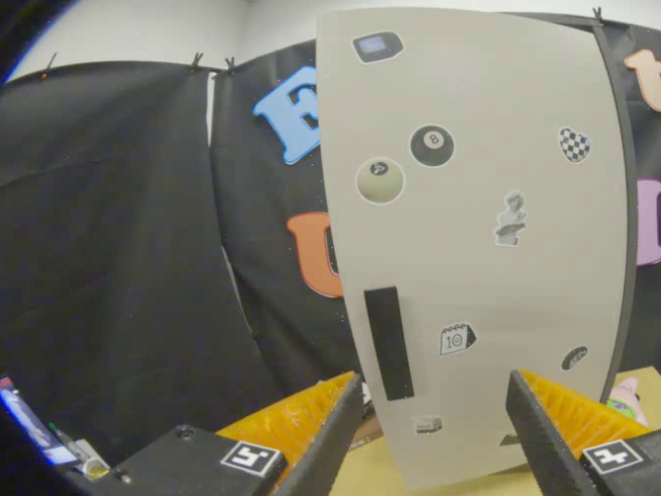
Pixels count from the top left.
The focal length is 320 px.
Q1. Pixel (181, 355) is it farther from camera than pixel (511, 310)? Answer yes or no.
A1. Yes

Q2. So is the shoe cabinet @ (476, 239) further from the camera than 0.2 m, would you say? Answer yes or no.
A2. Yes

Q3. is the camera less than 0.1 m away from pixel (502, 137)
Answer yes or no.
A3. No

